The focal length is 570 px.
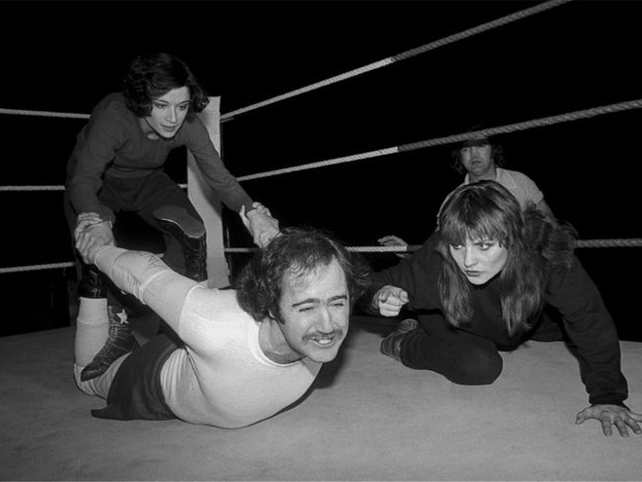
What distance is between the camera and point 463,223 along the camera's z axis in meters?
1.15

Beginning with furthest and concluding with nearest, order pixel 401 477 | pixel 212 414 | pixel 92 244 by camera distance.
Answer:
pixel 92 244 > pixel 212 414 > pixel 401 477

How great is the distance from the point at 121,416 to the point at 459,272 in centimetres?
77

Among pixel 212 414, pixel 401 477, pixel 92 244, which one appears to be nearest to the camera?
pixel 401 477

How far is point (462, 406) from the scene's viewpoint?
1.15 m

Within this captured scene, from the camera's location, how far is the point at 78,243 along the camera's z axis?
128 cm

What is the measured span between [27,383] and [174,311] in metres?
0.70

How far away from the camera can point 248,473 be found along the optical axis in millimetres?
911

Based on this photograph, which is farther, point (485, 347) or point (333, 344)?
point (485, 347)

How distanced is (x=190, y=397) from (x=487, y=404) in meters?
0.59

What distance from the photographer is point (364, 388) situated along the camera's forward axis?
1.30 m

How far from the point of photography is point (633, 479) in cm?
83

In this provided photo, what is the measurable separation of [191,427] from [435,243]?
2.18 ft

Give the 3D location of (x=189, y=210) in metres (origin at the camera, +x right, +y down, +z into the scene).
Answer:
(-0.38, -0.09, 1.65)

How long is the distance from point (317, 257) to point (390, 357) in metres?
0.69

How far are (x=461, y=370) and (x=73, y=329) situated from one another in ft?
4.76

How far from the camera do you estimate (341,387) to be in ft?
4.31

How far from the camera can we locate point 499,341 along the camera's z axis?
1.38 meters

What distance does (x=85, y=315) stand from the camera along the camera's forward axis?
139 centimetres

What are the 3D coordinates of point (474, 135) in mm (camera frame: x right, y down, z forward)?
(390, -267, 1442)

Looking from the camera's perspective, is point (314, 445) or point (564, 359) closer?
point (314, 445)

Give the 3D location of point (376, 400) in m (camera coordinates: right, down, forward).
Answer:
(0.12, 0.34, 1.22)

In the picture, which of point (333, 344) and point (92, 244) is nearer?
point (333, 344)
